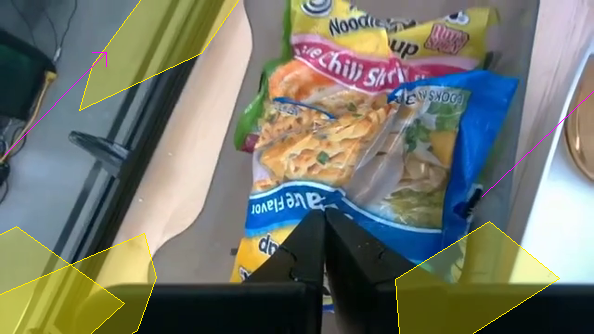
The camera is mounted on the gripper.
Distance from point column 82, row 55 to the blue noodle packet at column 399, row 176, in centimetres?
254.1cm
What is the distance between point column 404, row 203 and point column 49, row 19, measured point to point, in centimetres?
318.7cm
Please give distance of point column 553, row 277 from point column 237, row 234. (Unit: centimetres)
18.6cm
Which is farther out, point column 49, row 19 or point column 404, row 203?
Point column 49, row 19
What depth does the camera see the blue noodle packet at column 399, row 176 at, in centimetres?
11.4cm
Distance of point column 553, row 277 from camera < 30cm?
Yes
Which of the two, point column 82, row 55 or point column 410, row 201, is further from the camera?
Point column 82, row 55
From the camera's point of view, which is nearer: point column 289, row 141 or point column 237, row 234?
Point column 289, row 141
